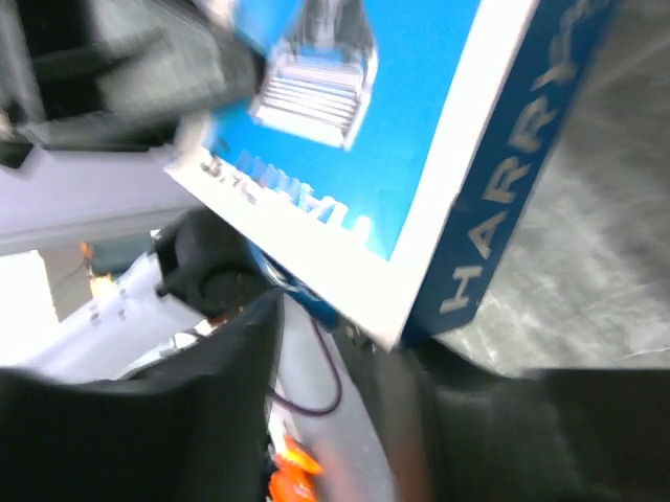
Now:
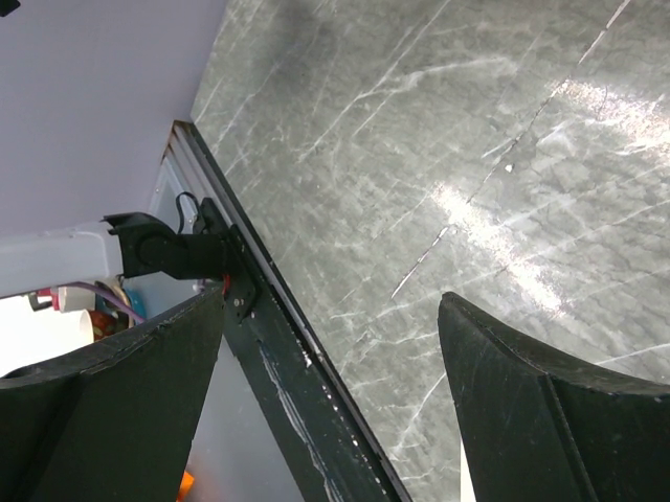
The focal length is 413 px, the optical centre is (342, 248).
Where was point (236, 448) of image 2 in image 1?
[363, 481]
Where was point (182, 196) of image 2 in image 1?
hidden
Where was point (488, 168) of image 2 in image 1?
out of view
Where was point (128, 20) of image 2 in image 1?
out of view
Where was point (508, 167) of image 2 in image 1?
out of view
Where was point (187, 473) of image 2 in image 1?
[315, 460]
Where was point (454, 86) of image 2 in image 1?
out of view
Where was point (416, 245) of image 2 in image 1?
out of view
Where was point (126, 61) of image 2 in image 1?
out of view
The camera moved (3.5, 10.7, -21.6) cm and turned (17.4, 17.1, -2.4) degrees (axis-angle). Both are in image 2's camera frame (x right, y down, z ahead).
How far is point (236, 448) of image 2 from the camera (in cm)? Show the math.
In image 1: (363, 481)
Lens distortion: small
Without the rotation = (363, 481) rotated by (-17.4, -17.1, 2.4) degrees = (208, 702)
Disparity in y = 702 - 448 = 254 px
Pixels from centre = 702 - 248 = 454 px
Depth = (focal length * move down - pixels from centre * move ahead) / disparity = (413 * 10.7 - 454 * (-21.6)) / 254 = (4419.1 - (-9806.4)) / 254 = 14225.5 / 254 = 56.0 cm
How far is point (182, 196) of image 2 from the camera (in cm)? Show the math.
In image 1: hidden, so can't triangulate
Depth ~ 68.0 cm
